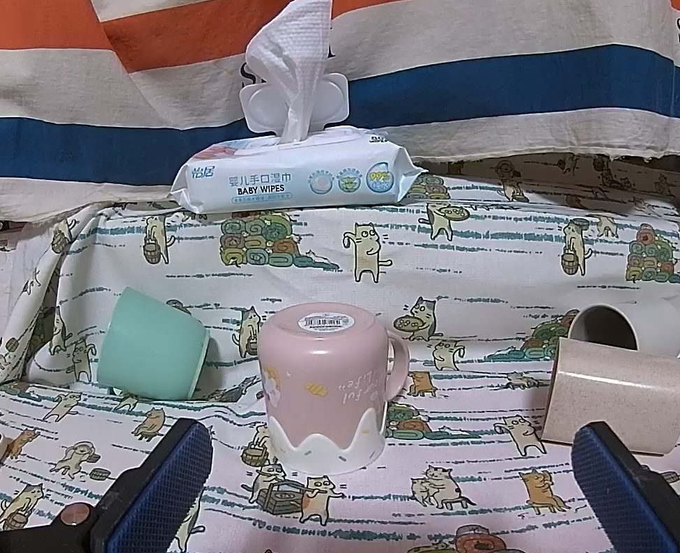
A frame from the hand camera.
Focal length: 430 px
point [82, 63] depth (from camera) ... 32.2 cm.
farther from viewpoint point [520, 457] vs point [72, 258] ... Point [72, 258].
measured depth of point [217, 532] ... 20.1 cm.
